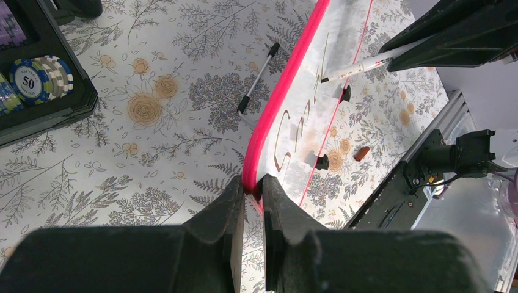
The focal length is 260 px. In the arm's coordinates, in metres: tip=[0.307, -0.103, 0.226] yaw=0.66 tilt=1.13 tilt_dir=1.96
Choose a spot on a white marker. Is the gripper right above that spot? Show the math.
White marker: at (382, 59)
Going straight down, the gripper lands at: (175, 190)
Gap right in the image ≈ 0.110 m
Gap up in the image ≈ 0.103 m
Image right, in the arm's axes = (cos(yaw), sin(yaw)) = (cos(0.66), sin(0.66)) = (0.790, 0.613)
Image up, in the arm's axes = (-sin(yaw), cos(yaw)) = (-0.613, 0.790)
Move = gap right × image right + gap up × image up = 0.110 × (0.790, 0.613) + 0.103 × (-0.613, 0.790) = (0.024, 0.149) m
Goal = tip + move = (0.307, -0.103) + (0.024, 0.149) = (0.331, 0.046) m
Length of the move = √(0.024² + 0.149²) = 0.151 m
Lined up (within 0.02 m)? 0.151 ≥ 0.02, so no
